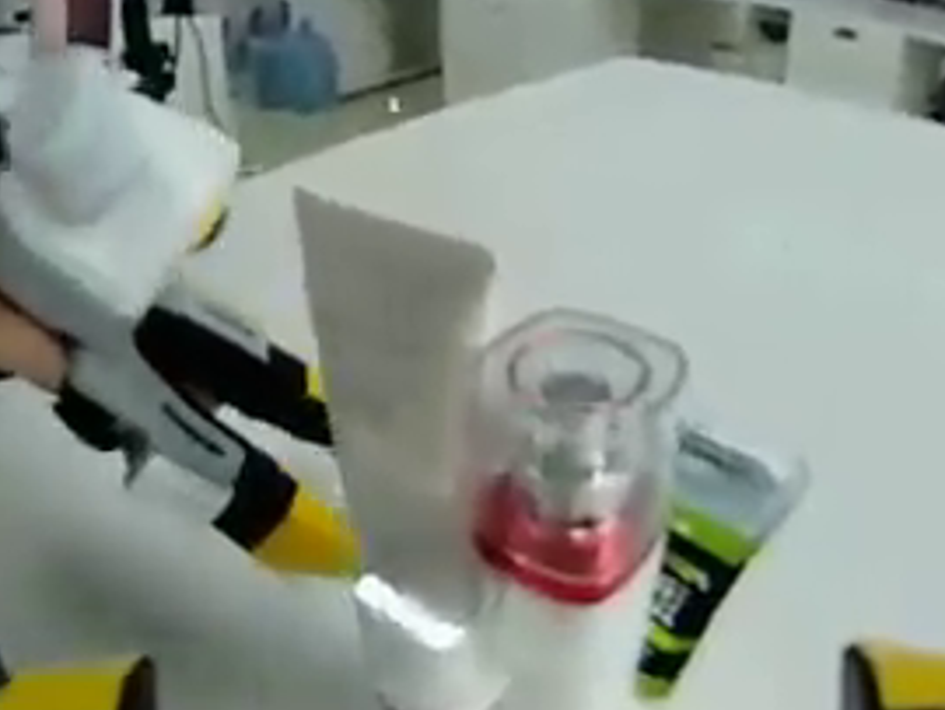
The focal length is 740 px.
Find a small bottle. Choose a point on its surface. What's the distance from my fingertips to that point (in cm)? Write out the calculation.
Where the fingertips would meet: pixel (561, 633), depth ~ 12.8 cm
Small bottle: pixel (579, 389), depth ~ 14.1 cm
Ahead = object depth - fingertip depth = 14.1 - 12.8 = 1.3 cm
Right of the fingertips ~ 0.4 cm
Down from the fingertips ~ -4.5 cm
Straight-line distance = sqrt(ahead**2 + right**2 + down**2) = sqrt(1.3**2 + 0.4**2 + (-4.5)**2) = 4.7 cm
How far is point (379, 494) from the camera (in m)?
0.18
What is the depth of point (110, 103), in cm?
17.3
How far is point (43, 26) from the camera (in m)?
0.70
